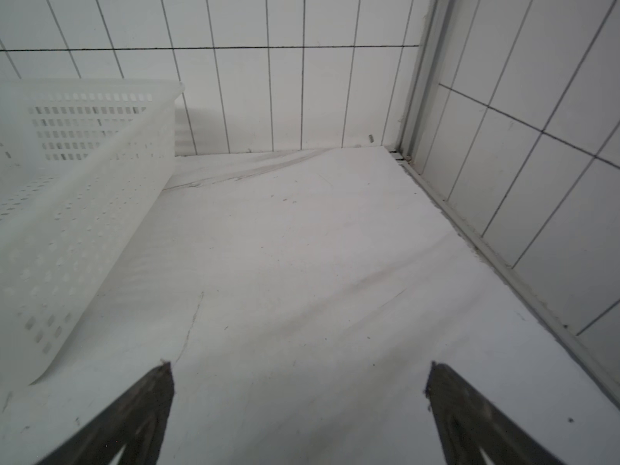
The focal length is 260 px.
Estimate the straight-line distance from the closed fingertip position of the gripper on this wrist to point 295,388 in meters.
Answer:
0.085

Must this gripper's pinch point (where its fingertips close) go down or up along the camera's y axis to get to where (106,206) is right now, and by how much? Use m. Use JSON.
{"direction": "up", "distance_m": 0.069}

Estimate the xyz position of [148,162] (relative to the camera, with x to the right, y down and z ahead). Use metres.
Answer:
(-0.163, -0.066, 0.254)

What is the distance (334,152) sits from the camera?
0.443 m

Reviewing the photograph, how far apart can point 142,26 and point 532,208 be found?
1.644 ft

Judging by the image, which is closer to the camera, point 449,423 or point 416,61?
point 449,423

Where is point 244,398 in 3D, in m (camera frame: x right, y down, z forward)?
(-0.042, 0.097, 0.162)

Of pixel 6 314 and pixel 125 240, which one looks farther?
pixel 125 240

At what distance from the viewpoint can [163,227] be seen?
274 millimetres

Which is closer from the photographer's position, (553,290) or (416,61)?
(553,290)

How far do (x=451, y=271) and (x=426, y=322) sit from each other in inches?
2.64

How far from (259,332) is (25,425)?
14.1 centimetres

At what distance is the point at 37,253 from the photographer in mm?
133

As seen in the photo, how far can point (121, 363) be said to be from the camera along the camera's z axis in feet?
0.557

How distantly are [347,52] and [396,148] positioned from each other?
17.7cm

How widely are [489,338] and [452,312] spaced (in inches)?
1.10

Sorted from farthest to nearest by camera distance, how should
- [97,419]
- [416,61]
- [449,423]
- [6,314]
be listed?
[416,61], [6,314], [449,423], [97,419]

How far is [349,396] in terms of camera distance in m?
0.167

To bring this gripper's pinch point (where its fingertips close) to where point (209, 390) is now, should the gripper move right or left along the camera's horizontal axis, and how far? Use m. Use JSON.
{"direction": "left", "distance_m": 0.061}

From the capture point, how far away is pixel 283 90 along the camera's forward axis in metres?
0.398

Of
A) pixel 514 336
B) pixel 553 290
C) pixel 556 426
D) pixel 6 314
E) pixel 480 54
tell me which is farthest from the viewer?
pixel 480 54

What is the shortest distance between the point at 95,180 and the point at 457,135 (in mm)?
416

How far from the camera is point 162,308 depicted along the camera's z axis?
0.660ft

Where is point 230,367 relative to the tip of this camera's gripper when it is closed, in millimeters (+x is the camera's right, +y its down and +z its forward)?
(-50, 35, 79)

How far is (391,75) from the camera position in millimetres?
413

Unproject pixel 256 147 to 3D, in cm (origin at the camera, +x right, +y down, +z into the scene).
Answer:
(-9.3, -13.6, 44.2)

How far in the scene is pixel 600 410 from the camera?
0.171m
